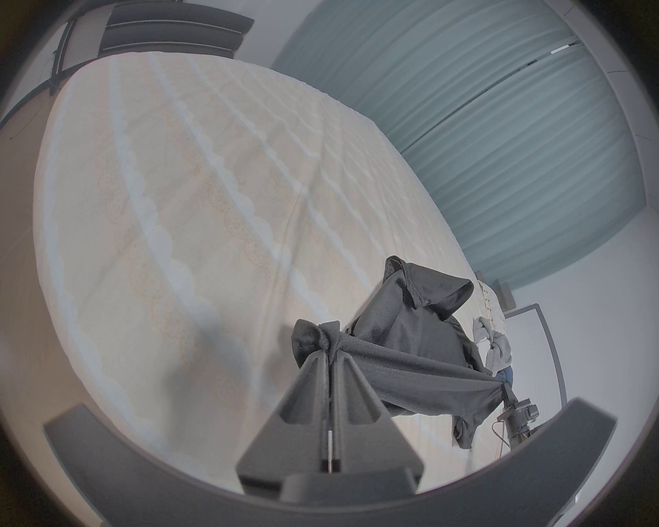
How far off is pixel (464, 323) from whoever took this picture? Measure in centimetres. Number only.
45.0
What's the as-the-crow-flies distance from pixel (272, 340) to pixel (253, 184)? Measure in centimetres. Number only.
14.1
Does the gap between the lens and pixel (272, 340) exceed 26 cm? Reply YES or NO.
NO.
